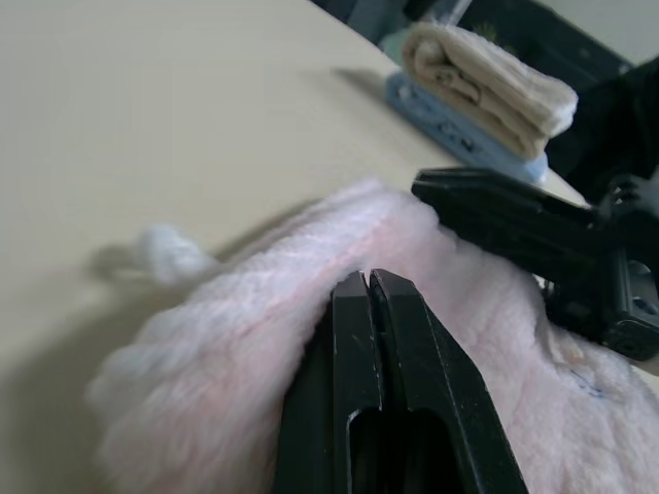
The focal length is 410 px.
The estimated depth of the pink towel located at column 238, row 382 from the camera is 61 mm.
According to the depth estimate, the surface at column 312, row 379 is 61 mm from the camera.
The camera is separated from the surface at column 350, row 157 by 245 mm.
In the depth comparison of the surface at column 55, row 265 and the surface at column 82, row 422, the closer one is the surface at column 82, row 422.
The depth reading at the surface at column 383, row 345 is 67 mm.
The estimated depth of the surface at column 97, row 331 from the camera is 87 mm.
